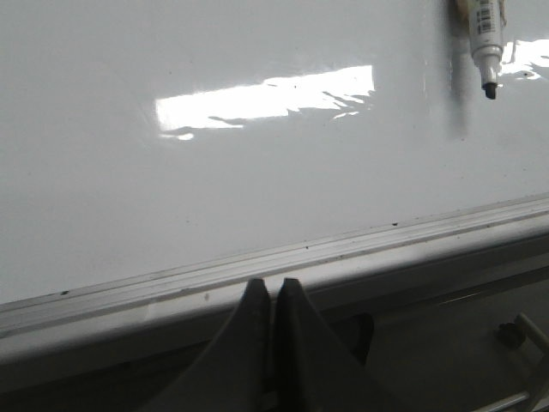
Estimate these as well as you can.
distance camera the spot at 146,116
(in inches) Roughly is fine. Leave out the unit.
7
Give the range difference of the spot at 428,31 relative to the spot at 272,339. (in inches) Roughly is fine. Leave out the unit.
5
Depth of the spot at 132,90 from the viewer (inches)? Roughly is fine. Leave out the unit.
7
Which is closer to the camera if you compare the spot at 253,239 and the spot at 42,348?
spot at 42,348
